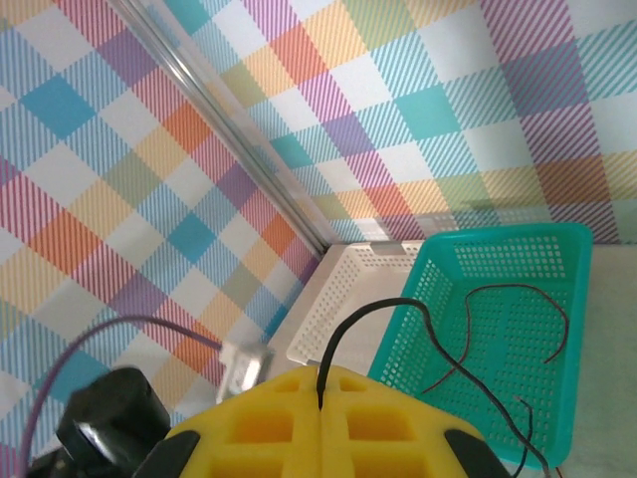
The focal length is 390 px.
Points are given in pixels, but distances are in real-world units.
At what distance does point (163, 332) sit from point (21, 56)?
0.57 metres

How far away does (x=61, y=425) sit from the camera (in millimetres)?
293

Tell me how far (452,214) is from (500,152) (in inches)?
7.16

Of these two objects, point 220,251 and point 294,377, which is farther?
point 220,251

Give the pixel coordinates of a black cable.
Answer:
[363,310]

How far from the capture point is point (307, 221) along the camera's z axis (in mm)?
1076

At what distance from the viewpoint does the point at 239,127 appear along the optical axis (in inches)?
36.41

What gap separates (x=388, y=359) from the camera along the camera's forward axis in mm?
599

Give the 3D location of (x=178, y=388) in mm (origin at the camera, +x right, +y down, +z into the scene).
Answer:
(-296, 325, 851)

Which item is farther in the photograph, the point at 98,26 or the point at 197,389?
the point at 197,389

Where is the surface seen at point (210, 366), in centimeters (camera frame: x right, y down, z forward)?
(-23.9, 29.2, 90.0)

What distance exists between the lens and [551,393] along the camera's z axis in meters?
0.52

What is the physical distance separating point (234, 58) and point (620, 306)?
776 millimetres

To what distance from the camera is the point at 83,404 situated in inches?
11.98

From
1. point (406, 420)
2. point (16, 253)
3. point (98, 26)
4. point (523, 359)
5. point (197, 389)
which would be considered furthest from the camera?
point (197, 389)

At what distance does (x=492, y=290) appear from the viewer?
2.249ft

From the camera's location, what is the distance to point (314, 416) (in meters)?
0.07

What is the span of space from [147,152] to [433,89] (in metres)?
0.57
